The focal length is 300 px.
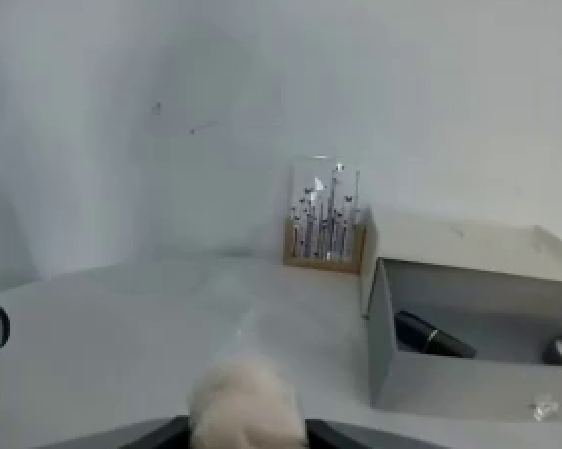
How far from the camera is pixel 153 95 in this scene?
40.9cm

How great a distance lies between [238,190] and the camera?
42.4 cm

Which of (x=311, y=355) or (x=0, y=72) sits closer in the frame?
(x=311, y=355)

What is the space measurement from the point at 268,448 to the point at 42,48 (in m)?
0.668

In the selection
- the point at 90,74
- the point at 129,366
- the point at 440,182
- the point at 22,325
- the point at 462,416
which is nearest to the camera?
the point at 462,416

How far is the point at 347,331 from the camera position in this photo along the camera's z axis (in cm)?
26.7

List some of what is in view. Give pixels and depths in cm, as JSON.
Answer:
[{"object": "sponge", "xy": [246, 434], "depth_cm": 7.5}, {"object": "dark tube", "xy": [430, 335], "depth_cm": 22.1}]

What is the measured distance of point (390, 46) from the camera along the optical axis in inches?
13.29

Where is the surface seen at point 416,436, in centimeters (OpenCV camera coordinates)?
(9.4, 13.6, 16.2)

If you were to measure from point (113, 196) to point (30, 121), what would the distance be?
25.1 cm

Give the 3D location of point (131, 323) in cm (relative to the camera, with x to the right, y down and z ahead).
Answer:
(-14.8, 9.6, 26.2)

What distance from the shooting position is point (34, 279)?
0.561m

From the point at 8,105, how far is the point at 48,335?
1.752 ft

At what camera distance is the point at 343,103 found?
1.208 ft

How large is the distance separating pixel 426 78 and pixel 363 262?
23.6 cm

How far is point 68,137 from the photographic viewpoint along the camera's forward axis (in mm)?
453

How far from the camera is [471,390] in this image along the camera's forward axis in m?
0.158

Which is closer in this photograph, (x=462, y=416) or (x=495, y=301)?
(x=462, y=416)
